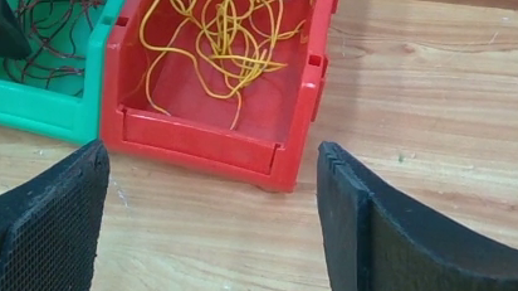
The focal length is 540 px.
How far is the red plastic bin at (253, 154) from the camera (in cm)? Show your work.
Physical span ~ 12.2 cm
Edge pixels: (119, 15), (327, 57)
Span in the image = sqrt((327 - 119)**2 + (57 - 15)**2) = 212 px
Distance = focal length * physical span / span in the image = 540 * 12.2 / 212 = 31.1 cm
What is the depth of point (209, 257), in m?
0.318
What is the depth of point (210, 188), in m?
0.340
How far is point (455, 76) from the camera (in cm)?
38.0
